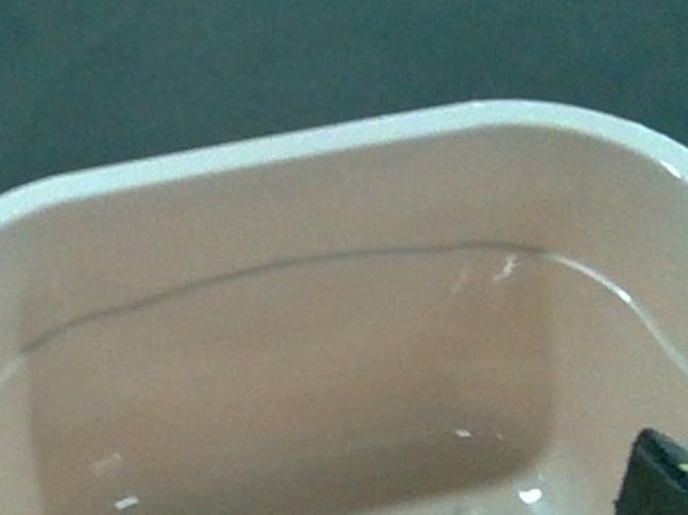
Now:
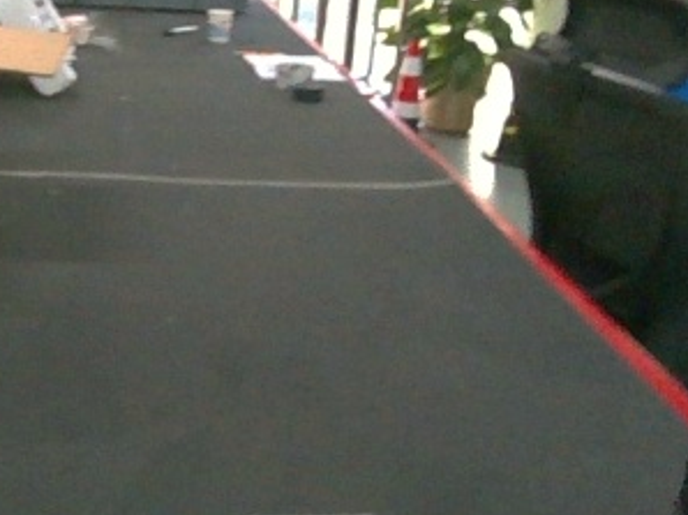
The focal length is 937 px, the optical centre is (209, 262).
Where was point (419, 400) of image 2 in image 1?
out of view
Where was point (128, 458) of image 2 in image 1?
[32, 79]
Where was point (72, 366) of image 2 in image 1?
out of view
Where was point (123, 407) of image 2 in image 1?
[22, 19]
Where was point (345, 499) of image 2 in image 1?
[325, 81]
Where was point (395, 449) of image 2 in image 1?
[386, 11]
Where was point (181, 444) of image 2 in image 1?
[101, 51]
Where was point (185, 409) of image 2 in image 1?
[104, 8]
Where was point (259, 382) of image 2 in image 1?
out of view
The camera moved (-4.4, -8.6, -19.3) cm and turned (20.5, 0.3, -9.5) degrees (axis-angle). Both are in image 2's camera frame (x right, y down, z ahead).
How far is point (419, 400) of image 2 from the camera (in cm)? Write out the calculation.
Match in image 1: out of view, so can't triangulate
Estimated depth ≈ 90.4 cm
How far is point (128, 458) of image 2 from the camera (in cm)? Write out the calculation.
Match in image 1: (32, 79)
Lens distortion: small
With the camera's turn undone = (32, 79) rotated by (-20.5, -0.3, 9.5) degrees = (33, 389)
Shift in x = 33 - 128 = -95 px
Pixels from centre = 33 - 209 = -176 px
Depth = (focal length × move right - pixels from centre × move ahead) / shift = (937 × (-4.4) - (-176) × (-19.3)) / (-95) = (-4122.8 - 3396.8) / (-95) = -7519.6 / (-95) = 79.2 cm
